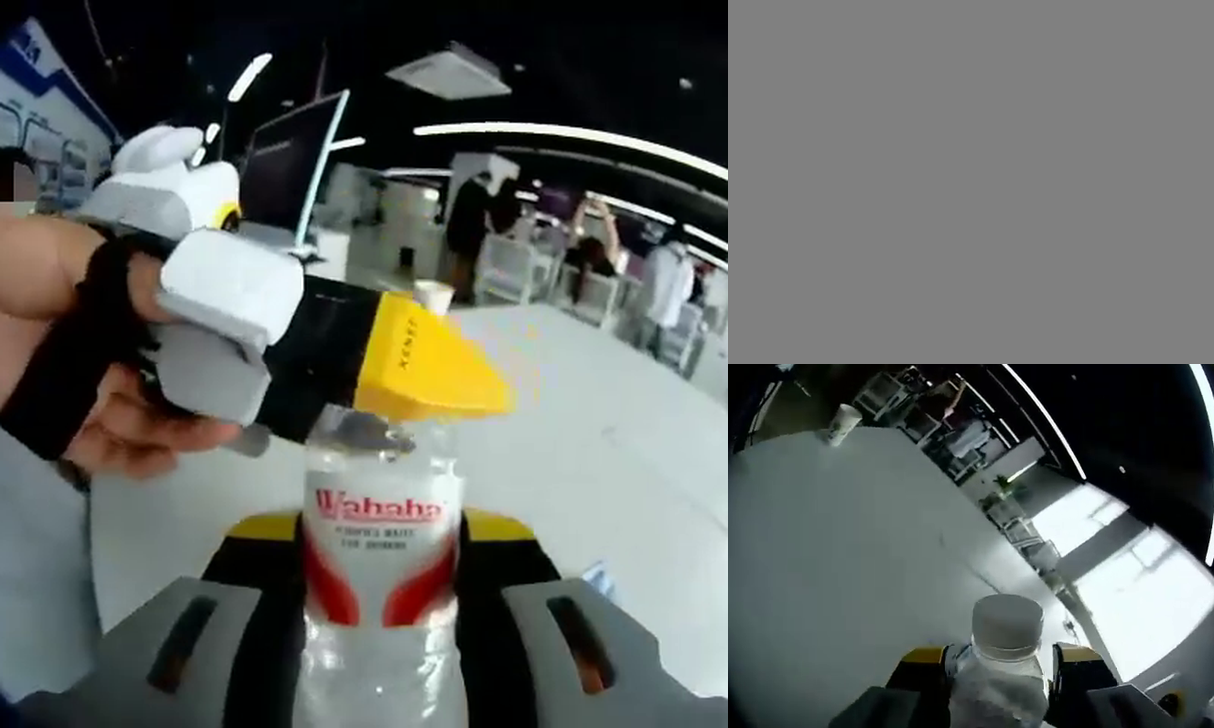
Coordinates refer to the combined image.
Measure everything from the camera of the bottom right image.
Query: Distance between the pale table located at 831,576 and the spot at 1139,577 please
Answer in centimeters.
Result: 306.0 centimeters.
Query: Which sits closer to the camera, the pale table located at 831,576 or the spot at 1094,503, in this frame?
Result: The pale table located at 831,576.
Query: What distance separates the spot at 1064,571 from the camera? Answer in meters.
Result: 3.054 meters.
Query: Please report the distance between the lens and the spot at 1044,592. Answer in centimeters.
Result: 114.3 centimeters.
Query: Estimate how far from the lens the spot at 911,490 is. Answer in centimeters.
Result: 52.4 centimeters.
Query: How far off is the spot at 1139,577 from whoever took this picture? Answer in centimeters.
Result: 191.3 centimeters.
